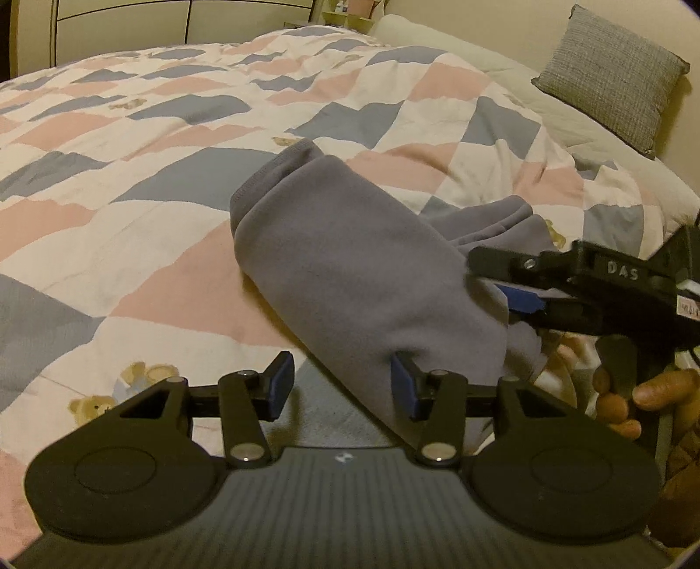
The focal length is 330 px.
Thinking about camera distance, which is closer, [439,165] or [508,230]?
[508,230]

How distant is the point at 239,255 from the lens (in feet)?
0.619

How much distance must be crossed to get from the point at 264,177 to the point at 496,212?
0.805 feet

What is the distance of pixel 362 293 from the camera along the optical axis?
16.3 centimetres

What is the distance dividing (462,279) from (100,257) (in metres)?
0.259

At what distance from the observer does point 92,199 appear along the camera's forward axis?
0.254 meters

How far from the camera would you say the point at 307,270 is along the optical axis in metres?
0.170

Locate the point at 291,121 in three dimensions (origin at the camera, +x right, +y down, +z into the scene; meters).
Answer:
(-0.090, -0.256, 0.479)

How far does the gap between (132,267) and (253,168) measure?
17.2 cm

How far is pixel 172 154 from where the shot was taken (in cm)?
32.5

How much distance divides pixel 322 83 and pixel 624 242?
620mm

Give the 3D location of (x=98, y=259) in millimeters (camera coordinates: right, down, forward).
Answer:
(-195, -16, 203)

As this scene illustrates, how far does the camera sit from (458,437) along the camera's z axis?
6.6 centimetres

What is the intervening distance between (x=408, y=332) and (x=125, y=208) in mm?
268

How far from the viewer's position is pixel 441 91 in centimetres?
50.2

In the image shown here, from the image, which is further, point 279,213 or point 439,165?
point 439,165

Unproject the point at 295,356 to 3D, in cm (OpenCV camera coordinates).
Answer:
(-3.0, 4.4, 18.4)

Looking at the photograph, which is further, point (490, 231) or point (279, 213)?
point (490, 231)

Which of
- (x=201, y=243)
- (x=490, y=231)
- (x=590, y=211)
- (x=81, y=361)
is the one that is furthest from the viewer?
(x=590, y=211)

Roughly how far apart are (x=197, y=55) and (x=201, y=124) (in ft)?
1.886

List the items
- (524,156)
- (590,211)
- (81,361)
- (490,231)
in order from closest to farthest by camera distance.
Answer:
(81,361) → (490,231) → (590,211) → (524,156)

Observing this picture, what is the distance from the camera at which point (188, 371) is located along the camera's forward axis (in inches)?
6.36

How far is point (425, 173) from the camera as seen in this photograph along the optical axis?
1.389 feet
